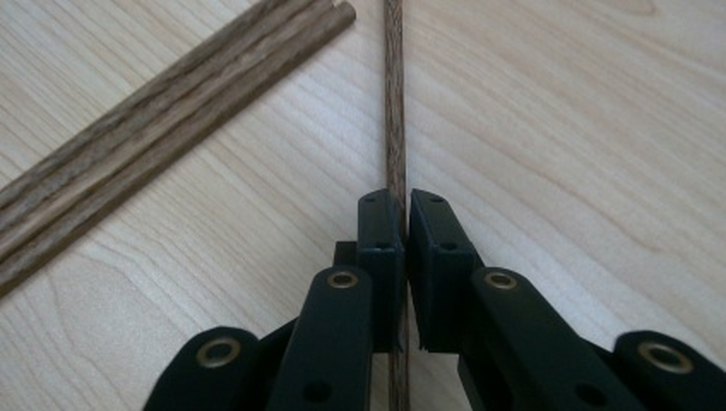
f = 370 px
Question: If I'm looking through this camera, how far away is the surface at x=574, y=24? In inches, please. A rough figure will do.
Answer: 6

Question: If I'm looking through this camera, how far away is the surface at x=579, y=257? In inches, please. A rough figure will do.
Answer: 5

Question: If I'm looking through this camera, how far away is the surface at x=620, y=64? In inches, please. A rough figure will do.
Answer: 6

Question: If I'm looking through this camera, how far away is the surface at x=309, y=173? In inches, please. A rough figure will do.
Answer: 5

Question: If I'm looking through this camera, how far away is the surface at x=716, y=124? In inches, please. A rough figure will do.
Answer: 6

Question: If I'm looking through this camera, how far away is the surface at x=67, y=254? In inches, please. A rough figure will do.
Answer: 4

